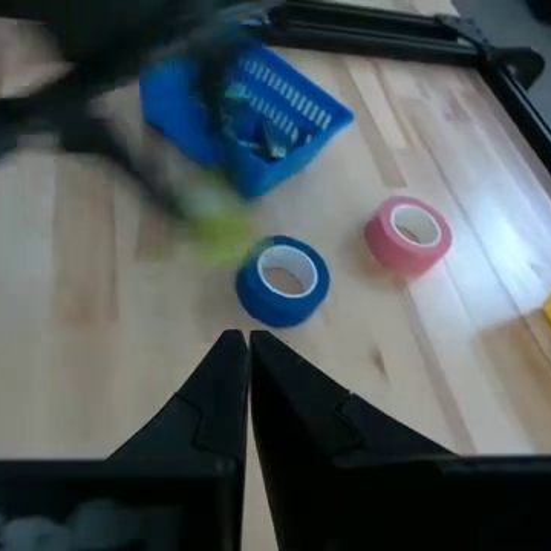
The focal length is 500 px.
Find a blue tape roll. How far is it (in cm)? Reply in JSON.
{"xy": [282, 308], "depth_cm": 32.5}
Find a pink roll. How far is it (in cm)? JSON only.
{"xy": [407, 230], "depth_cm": 40.8}
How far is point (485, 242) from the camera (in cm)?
43.2
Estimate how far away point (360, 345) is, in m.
0.35
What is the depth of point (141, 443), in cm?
6.2
